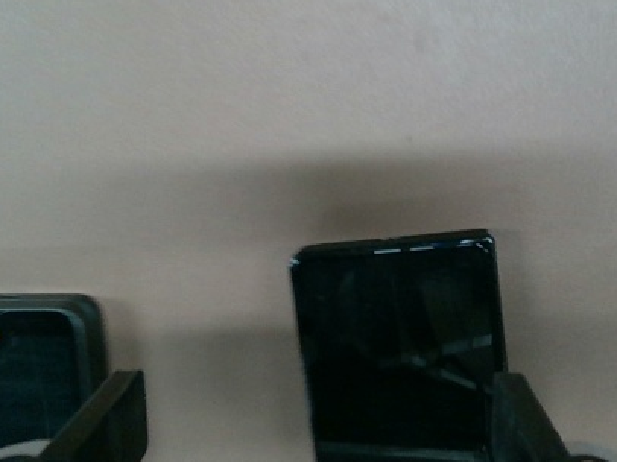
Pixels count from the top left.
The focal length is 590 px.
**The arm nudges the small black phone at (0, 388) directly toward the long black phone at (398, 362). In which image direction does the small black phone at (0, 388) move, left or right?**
Right.

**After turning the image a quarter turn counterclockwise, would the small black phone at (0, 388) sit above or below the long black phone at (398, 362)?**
Below.

